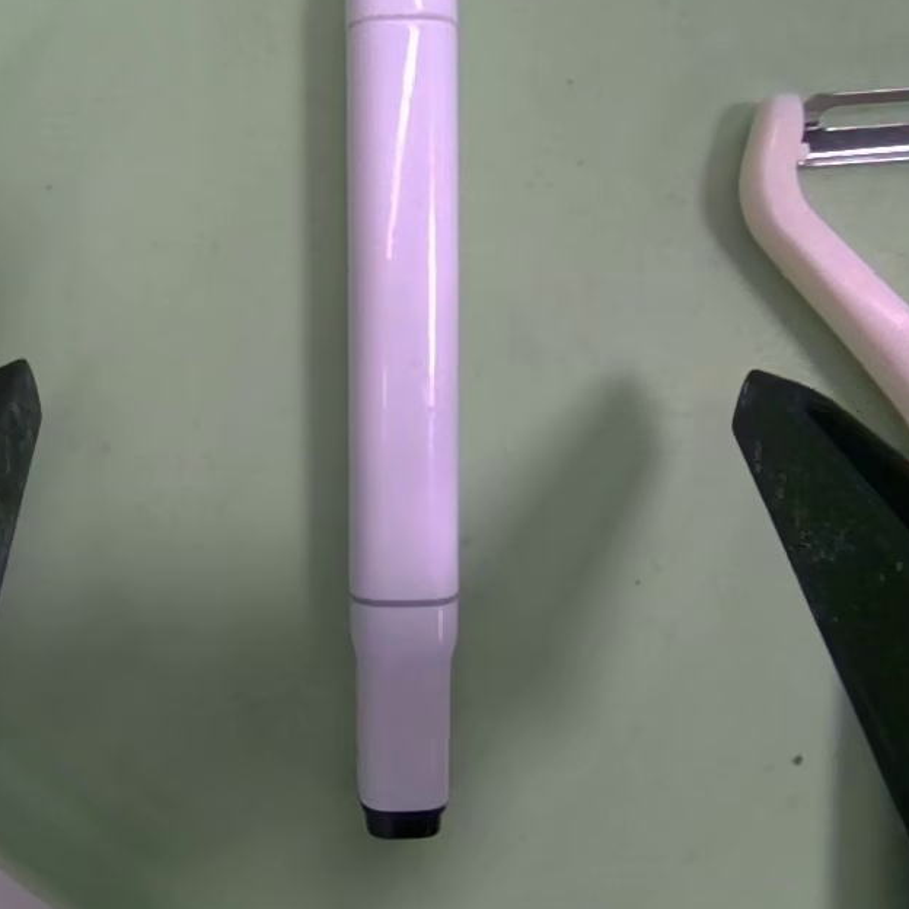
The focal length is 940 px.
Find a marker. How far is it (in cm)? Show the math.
Pixel: (404, 379)
Edge pixels: (348, 368), (458, 368)
Size in the image = 458 − 348 = 110 px
Real size ≈ 1.6 cm
Depth = focal length × real size / size in the image = 940 × 1.6 / 110 = 13.7 cm
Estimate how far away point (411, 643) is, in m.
0.134
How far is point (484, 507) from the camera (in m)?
0.147
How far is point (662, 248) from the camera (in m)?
0.143
